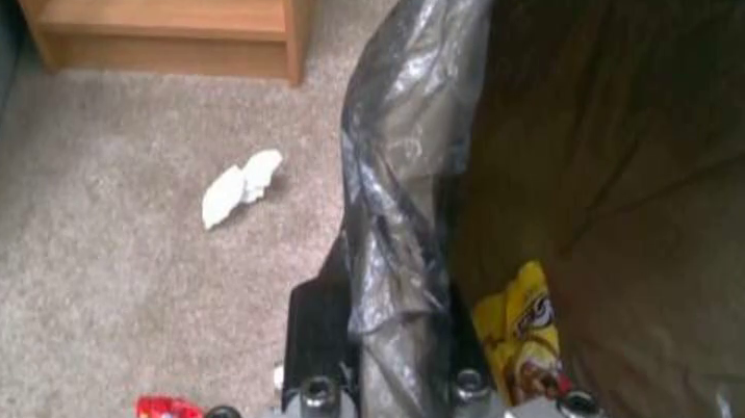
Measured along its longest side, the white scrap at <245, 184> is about 111 mm.
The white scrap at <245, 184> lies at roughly 654 mm from the camera.
